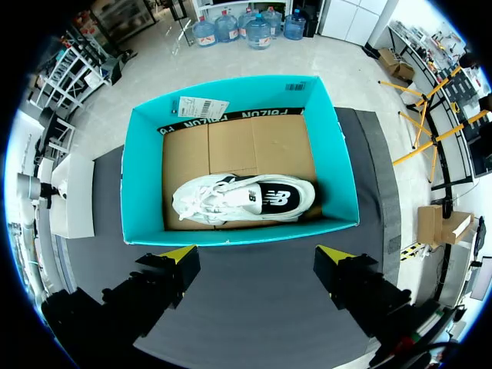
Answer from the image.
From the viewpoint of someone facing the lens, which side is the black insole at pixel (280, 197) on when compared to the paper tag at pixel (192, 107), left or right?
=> left
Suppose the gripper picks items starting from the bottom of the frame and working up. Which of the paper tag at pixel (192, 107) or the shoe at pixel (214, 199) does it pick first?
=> the shoe
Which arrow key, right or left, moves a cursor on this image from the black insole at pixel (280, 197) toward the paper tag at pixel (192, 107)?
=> left
